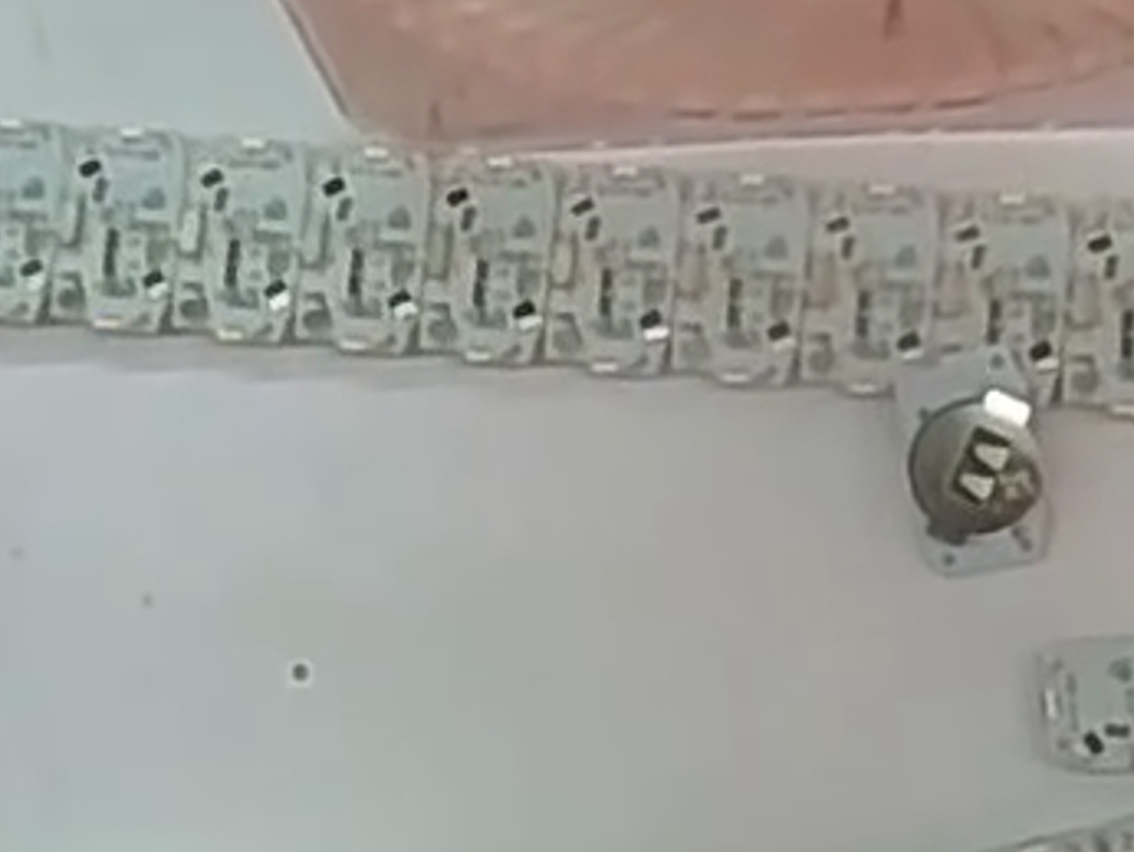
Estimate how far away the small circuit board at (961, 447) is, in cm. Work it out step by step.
Endpoints: (955, 349), (987, 573)
Actual span ≈ 3.1 cm
Apparent span = √((987 − 955)² + (573 − 349)²) = 226 px
Focal length ≈ 2130 px
Distance from the camera = focal length × actual span ÷ apparent span = 2130 × 3.1 ÷ 226 = 29.2 cm
